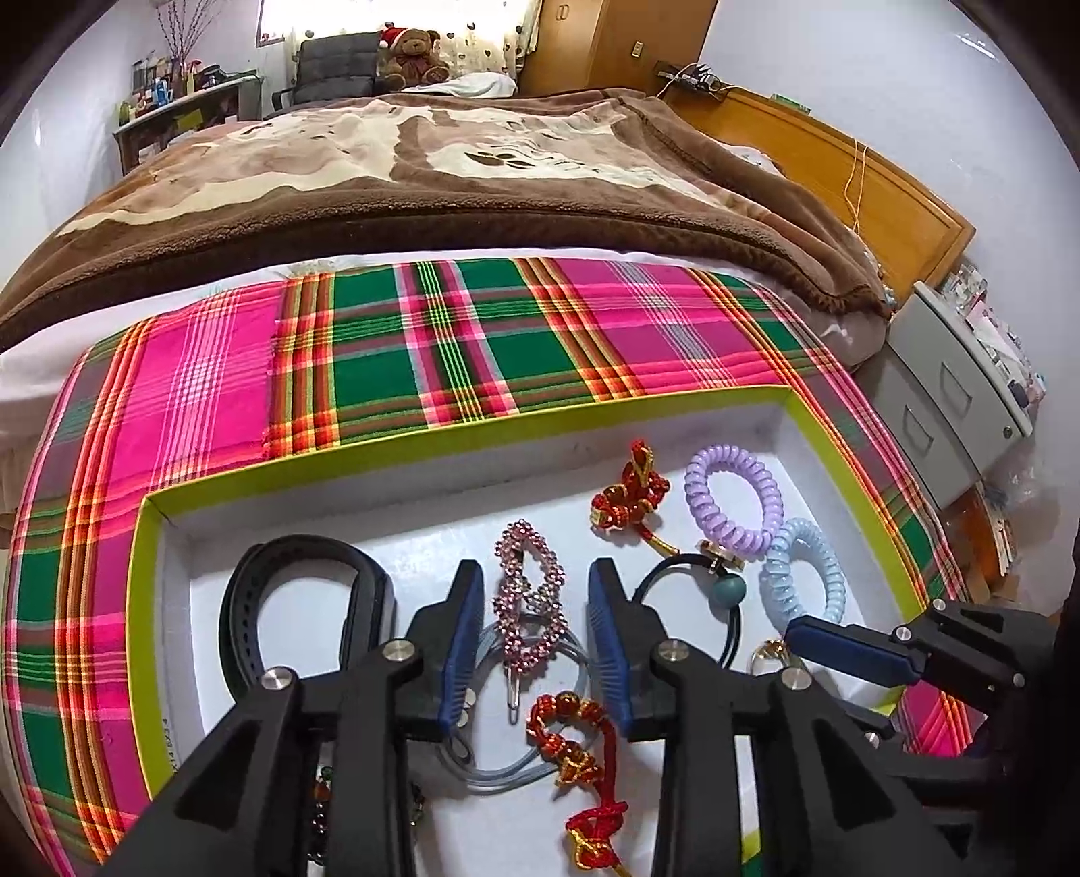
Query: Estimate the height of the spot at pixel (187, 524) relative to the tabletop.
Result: It's 2.0 centimetres up.
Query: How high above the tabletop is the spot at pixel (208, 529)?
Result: It's 1.6 centimetres up.
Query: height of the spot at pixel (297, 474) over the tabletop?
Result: Its height is 2.8 centimetres.
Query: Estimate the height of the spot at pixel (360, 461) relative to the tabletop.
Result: Its height is 2.7 centimetres.
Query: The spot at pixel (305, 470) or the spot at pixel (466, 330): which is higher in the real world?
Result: The spot at pixel (305, 470) is higher.
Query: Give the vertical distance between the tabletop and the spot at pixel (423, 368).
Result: Its height is 0.0 centimetres.
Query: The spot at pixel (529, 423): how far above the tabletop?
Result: It's 3.0 centimetres up.
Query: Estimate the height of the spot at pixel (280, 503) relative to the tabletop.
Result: It's 1.9 centimetres up.
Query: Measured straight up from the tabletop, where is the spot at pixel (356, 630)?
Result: It's 2.2 centimetres up.
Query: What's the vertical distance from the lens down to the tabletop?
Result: It's 13.5 centimetres up.
